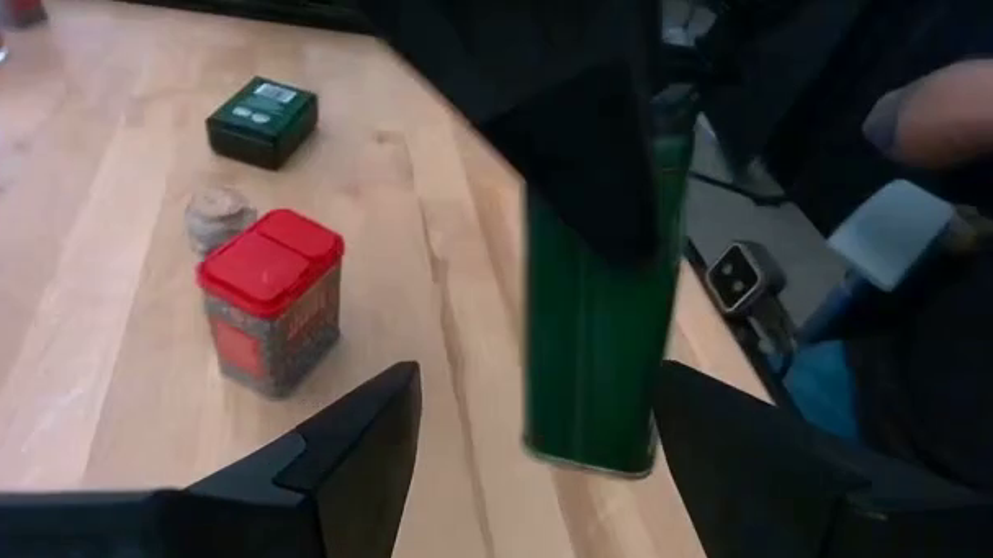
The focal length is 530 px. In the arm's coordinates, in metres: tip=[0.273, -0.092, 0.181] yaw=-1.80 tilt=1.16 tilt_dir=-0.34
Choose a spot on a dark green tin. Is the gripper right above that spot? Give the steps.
Dark green tin: at (599, 303)
Where the gripper would land: below the image
Offset right in the image ≈ 0.010 m
Offset up in the image ≈ 0.011 m
Image right, in the arm's axes = (cos(yaw), sin(yaw)) = (cos(-1.80), sin(-1.80)) = (-0.227, -0.974)
Image up, in the arm's axes = (-sin(yaw), cos(yaw)) = (0.974, -0.227)
Move = offset right · image right + offset up · image up = 0.010 · (-0.227, -0.974) + 0.011 · (0.974, -0.227) = (0.008, -0.012) m
New position = tip + move = (0.273, -0.092) + (0.008, -0.012) = (0.281, -0.104) m
Length of the move = √(0.008² + (-0.012)²) = 0.014 m
Lined up (within 0.02 m)? 0.014 < 0.02, so yes
